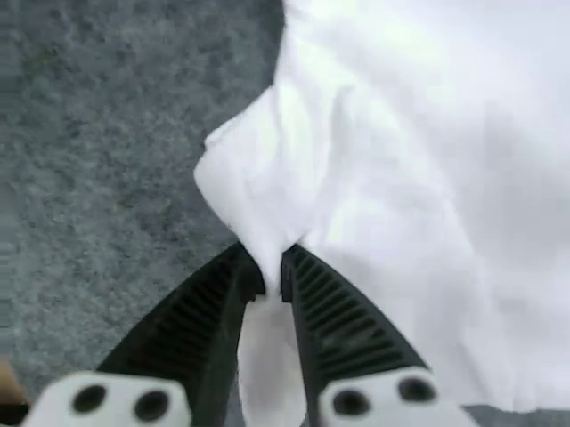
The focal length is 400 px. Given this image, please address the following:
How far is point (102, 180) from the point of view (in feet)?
0.384

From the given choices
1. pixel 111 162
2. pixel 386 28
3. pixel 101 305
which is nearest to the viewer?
pixel 386 28

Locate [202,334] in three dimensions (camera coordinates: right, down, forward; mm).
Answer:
(-18, 29, 93)

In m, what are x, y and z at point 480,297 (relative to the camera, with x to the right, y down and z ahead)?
(0.061, 0.028, 0.124)

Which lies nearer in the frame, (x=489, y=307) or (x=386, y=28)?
(x=386, y=28)

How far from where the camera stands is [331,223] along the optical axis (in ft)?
0.385

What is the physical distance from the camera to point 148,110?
106 millimetres

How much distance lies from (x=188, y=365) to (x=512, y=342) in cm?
10.4

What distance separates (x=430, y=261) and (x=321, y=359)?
2.05 inches

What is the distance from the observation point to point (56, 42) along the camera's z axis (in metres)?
0.099

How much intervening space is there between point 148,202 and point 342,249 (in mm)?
59

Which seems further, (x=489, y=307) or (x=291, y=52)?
(x=489, y=307)

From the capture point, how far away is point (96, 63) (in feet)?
0.331

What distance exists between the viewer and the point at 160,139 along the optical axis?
0.110 meters

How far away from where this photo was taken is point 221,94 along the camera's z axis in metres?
0.103

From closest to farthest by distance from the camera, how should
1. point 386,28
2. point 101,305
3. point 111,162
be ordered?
point 386,28 → point 111,162 → point 101,305

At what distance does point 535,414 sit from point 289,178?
0.139 metres

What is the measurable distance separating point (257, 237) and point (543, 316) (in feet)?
0.299

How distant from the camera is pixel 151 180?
0.382 feet

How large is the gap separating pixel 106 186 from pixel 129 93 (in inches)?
1.15

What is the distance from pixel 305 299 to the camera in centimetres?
10.4

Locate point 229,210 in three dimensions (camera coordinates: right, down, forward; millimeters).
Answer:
(-15, 1, 118)

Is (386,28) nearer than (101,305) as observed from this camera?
Yes
